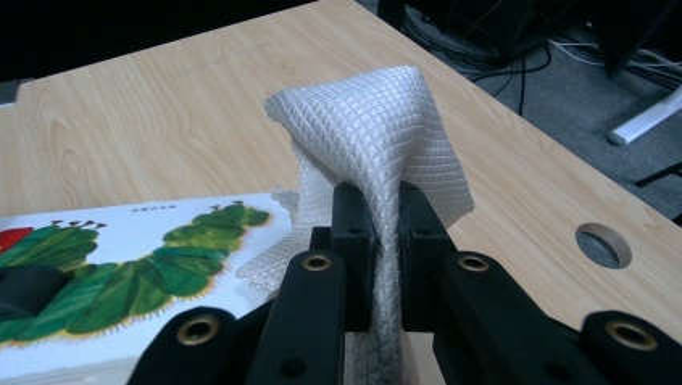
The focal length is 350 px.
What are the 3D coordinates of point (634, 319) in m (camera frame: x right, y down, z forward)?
(0.049, 0.021, 0.058)

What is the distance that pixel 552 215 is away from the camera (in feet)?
1.146

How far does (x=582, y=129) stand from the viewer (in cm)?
130.5

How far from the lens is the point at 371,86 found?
11.1cm

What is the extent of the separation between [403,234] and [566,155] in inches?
15.93

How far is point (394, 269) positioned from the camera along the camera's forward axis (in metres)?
0.084

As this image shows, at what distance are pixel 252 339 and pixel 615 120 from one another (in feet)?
5.565

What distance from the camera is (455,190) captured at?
160 millimetres

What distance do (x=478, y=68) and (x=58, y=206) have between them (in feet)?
5.145

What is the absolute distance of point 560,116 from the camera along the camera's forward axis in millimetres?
1346

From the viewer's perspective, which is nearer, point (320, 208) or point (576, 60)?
point (320, 208)

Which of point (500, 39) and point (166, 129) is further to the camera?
point (500, 39)

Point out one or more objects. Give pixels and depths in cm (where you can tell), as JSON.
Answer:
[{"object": "book cover", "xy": [120, 258]}, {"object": "waffle-textured cloth", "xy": [378, 137], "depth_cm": 9.6}]

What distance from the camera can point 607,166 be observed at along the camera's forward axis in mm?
1201

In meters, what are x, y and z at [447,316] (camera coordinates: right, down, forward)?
(0.022, 0.025, 0.071)

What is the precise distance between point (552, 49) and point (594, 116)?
0.470 m

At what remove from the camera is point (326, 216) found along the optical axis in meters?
0.134

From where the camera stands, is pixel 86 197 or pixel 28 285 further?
pixel 86 197
